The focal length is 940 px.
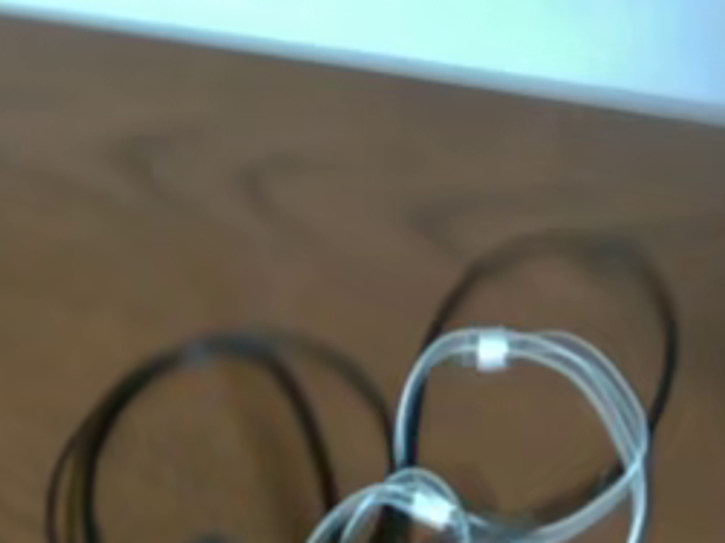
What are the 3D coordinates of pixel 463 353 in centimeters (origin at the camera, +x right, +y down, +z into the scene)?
(5.0, 4.1, 47.2)

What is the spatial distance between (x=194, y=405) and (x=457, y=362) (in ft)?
0.45

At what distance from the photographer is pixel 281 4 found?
56.8 cm

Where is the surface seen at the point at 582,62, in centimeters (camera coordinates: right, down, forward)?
(11.9, -11.4, 51.6)

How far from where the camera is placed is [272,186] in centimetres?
55.6

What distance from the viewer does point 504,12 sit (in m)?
0.51

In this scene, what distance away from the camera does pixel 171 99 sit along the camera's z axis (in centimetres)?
61.4

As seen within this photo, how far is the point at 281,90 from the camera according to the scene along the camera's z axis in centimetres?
59.7

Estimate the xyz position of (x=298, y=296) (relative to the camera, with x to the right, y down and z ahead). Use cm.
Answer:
(-3.5, 1.4, 51.0)

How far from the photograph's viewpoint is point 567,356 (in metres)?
0.46

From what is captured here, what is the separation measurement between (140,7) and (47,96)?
0.299ft

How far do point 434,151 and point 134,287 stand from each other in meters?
0.19

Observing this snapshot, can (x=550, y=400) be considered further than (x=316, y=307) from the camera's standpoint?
No

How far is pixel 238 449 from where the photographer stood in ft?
1.53

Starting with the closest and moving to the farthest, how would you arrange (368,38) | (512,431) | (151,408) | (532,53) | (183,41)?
(512,431), (151,408), (532,53), (368,38), (183,41)

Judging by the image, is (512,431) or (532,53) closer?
(512,431)

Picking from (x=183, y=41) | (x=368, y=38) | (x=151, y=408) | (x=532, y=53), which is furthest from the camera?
(x=183, y=41)

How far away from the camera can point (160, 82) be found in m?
0.62

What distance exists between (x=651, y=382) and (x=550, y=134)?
162 millimetres

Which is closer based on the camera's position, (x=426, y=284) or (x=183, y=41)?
(x=426, y=284)

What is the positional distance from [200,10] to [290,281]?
0.20 m

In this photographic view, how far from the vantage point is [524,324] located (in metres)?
0.47

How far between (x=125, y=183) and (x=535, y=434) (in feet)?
0.98
